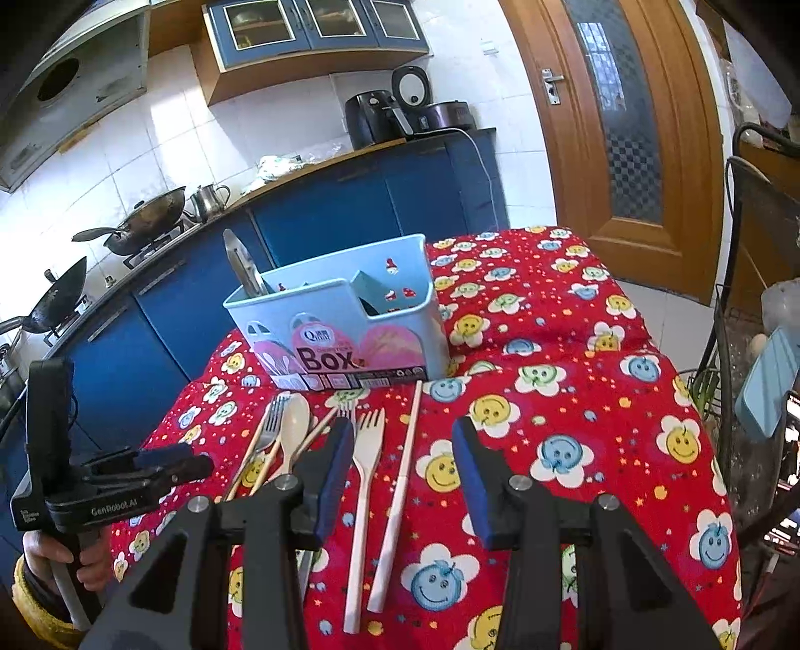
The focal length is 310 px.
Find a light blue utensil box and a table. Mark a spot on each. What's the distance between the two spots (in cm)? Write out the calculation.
Light blue utensil box: at (339, 325), depth ≈ 23.6 cm
Table: at (575, 410), depth ≈ 18.4 cm
Gap across the image ≈ 17.8 cm
Depth gap = 23.6 - 18.4 = 5.2 cm
Total distance = √(gap across the image² + depth gap²) = √(17.8² + 5.2²) = 18.5 cm
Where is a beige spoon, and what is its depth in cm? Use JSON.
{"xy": [292, 433], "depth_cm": 23.5}
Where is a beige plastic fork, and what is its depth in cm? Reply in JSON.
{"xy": [367, 480], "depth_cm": 18.8}
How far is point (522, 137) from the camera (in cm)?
115.0
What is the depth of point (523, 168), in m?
1.26
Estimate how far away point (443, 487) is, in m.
0.17
